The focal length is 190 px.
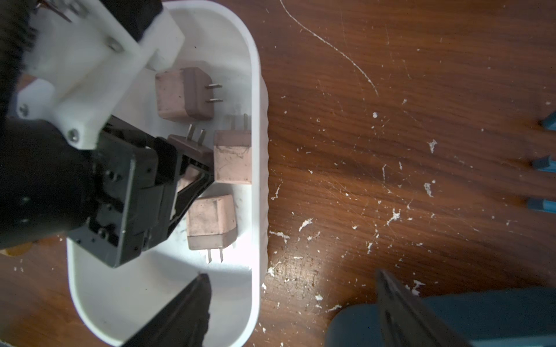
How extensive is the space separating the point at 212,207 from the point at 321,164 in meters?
0.111

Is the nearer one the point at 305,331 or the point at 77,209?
the point at 77,209

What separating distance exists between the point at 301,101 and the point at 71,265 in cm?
24.1

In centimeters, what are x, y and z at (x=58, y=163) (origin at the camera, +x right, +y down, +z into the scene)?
(-10.3, -0.5, 9.0)

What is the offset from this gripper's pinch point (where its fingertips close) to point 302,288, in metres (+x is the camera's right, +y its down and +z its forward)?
(0.016, 0.059, 0.107)

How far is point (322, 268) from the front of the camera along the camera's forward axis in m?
0.198

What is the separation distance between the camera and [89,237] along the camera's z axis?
11.2 cm

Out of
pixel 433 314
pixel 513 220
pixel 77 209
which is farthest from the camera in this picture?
pixel 513 220

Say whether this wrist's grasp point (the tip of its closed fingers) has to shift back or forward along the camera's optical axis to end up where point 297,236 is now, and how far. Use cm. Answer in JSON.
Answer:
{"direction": "forward", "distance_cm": 10.6}

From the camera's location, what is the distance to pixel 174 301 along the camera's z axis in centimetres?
7.0

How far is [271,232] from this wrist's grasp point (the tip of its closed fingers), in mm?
110

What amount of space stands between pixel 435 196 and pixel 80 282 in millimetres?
321

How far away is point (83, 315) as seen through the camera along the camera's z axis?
0.162 metres

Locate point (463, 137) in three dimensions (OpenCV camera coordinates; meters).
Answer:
(0.163, -0.031, 0.175)

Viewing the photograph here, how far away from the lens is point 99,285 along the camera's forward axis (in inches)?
6.86

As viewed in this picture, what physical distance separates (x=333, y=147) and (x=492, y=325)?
168mm

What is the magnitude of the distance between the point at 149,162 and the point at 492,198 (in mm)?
269

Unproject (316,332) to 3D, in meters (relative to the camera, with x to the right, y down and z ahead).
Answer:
(0.035, 0.152, 0.201)

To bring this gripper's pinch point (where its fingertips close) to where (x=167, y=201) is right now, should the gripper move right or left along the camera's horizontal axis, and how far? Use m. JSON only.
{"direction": "left", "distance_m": 0.080}

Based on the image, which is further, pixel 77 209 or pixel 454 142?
pixel 454 142

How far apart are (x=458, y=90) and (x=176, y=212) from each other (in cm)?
25.8

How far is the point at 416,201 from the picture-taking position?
0.602 feet

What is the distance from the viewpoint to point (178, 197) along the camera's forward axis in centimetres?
15.5

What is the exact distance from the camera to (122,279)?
0.190 m

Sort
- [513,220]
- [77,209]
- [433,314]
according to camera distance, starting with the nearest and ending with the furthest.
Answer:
[433,314]
[77,209]
[513,220]

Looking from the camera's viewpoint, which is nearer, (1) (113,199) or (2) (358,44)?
(1) (113,199)

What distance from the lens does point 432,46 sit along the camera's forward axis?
0.175m
